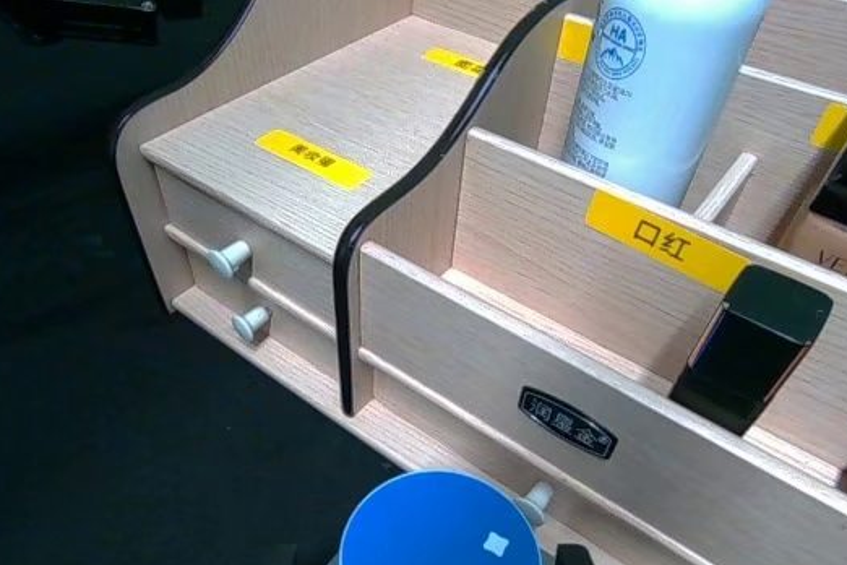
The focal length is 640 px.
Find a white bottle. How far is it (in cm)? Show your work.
Position in the image: (672, 33)
Edge pixels: (592, 37), (728, 92)
Size in the image = sqrt((728 - 592)**2 + (92 - 37)**2) = 147 px
Physical size ~ 4.2 cm
Distance = focal length * physical size / size in the image = 640 * 4.2 / 147 = 18.3 cm
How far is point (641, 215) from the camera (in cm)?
19.1
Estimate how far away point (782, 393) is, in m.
0.197
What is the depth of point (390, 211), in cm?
20.1
